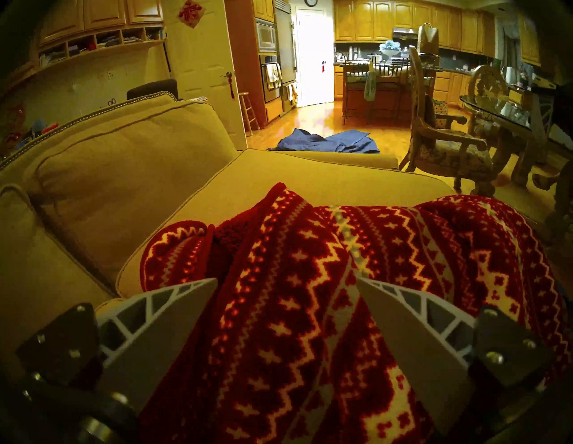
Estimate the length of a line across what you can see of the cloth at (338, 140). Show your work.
Real span ≈ 115.7 cm
Opposite edges: (282, 139), (374, 142)
Apparent span = √((374 - 282)² + (142 - 139)²) = 92 px
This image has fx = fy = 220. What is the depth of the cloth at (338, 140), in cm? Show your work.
Distance = focal length · real span / apparent span = 220 · 115.7 / 92 = 276.7 cm
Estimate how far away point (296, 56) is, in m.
4.162
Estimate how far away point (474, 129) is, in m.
1.626
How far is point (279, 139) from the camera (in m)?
3.009
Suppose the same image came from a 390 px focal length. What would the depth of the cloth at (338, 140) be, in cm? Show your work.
Distance = focal length · real span / apparent span = 390 · 115.7 / 92 = 490.5 cm
